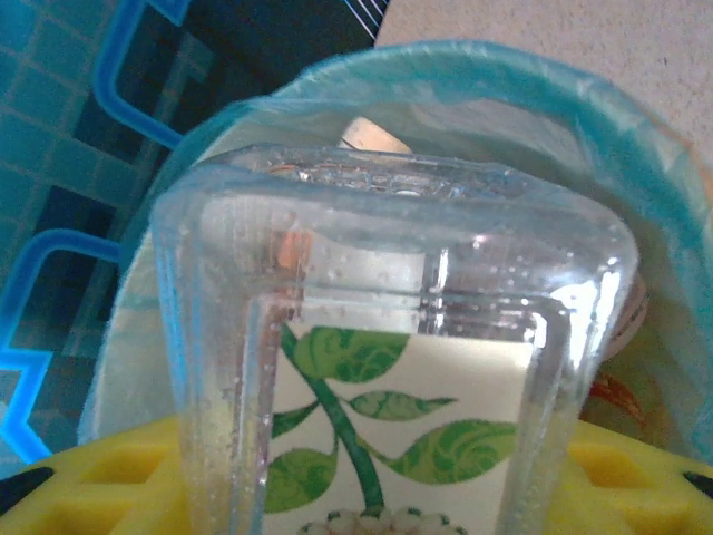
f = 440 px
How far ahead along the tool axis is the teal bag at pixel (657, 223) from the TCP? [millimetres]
45 mm ahead.
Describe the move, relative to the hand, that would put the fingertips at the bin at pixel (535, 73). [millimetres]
It needs 54 mm right, 65 mm up and 85 mm forward.
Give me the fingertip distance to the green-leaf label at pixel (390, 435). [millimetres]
It measures 40 mm.
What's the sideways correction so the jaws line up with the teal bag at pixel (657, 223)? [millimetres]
81 mm right, approximately.
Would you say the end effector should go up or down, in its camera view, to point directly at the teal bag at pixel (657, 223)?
Up, toward the teal bag at pixel (657, 223).
